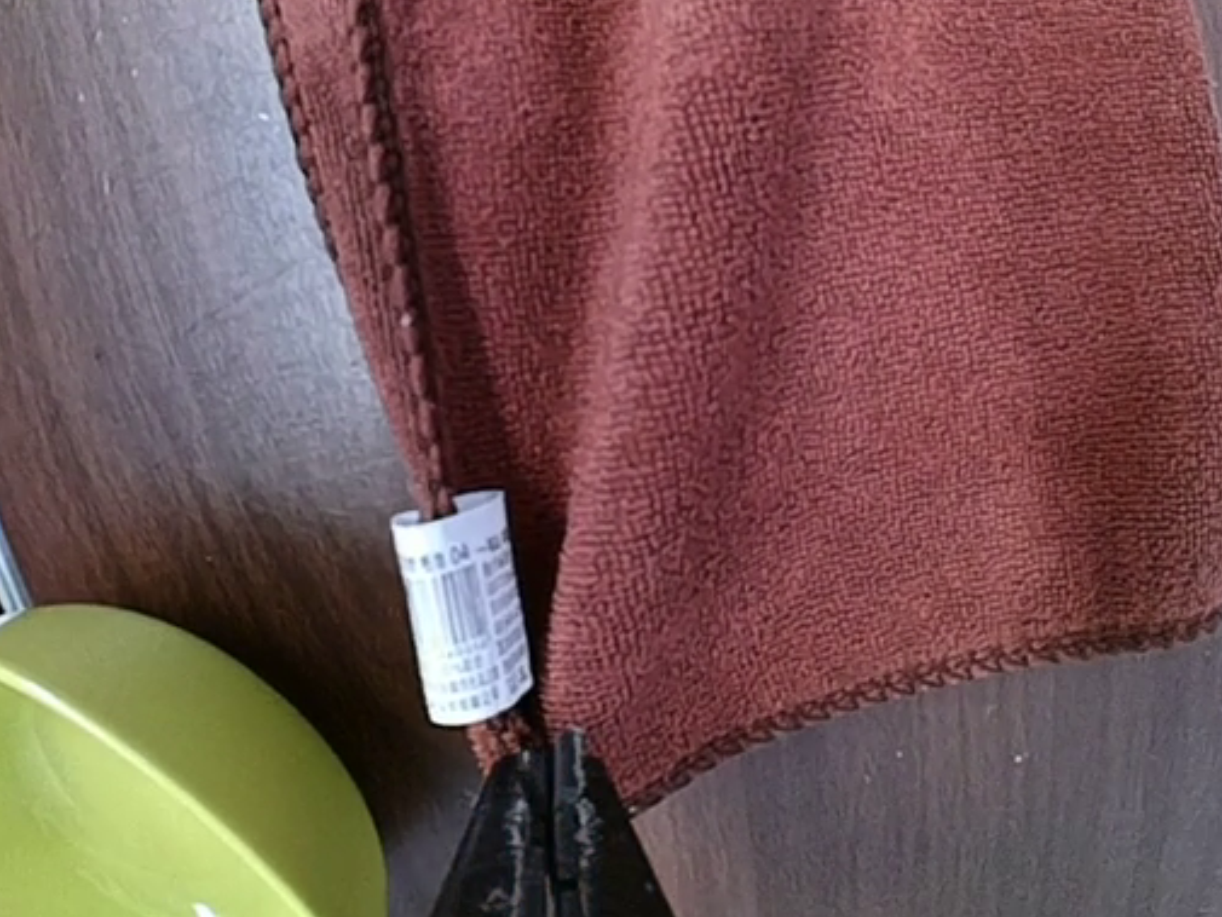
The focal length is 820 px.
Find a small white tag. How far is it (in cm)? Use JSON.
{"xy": [458, 560], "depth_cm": 9.8}
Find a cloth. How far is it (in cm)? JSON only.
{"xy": [753, 119], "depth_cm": 9.8}
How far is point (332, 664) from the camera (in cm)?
14.0
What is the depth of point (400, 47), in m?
0.111
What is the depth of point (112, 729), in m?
0.093
